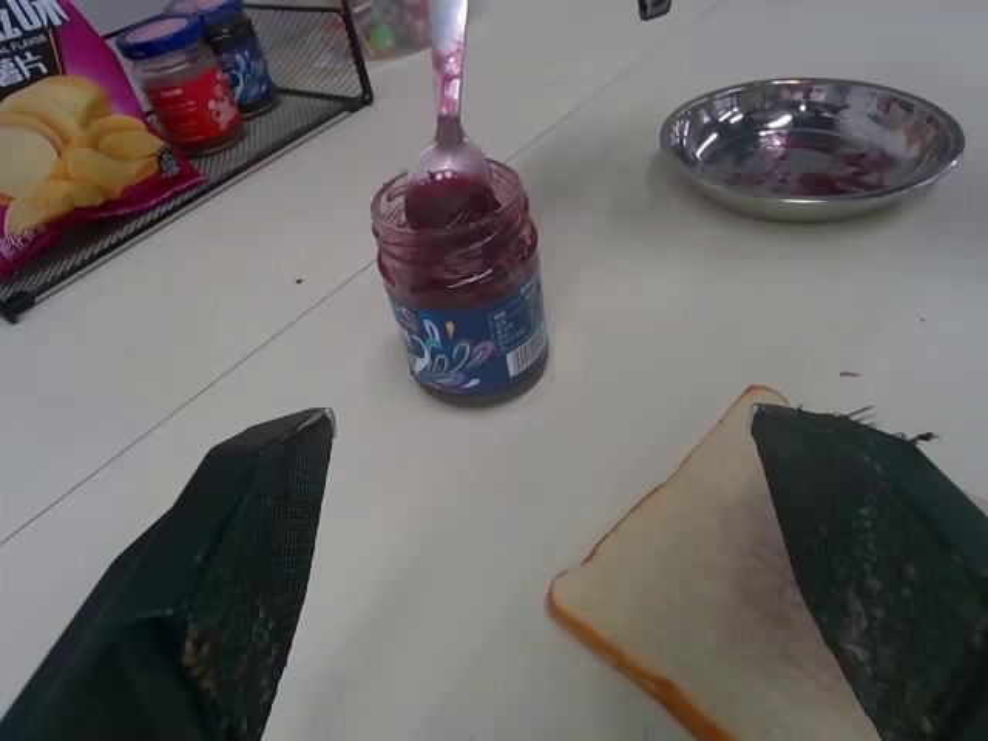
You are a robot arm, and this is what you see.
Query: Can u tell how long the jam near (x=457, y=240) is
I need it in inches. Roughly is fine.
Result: Best guess, 3 inches.
